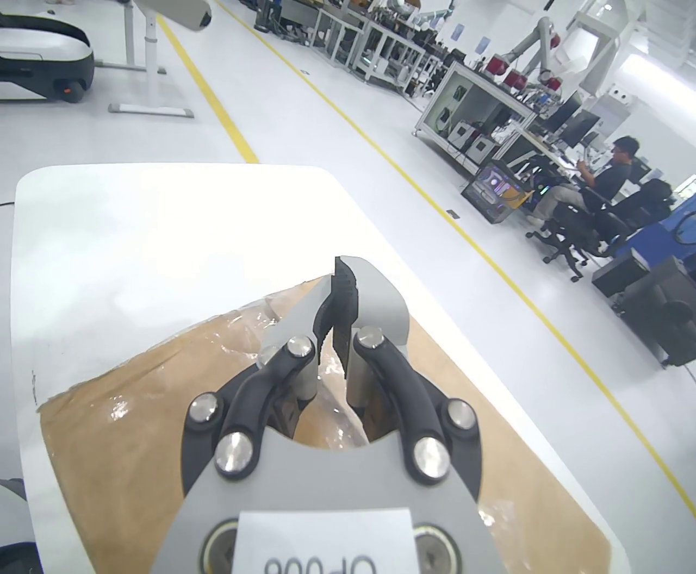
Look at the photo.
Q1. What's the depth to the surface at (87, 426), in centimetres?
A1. roughly 11.7 centimetres

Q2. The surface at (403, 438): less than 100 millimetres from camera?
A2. yes

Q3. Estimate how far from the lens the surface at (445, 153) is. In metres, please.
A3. roughly 3.541 metres

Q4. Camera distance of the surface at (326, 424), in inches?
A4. roughly 6.3 inches

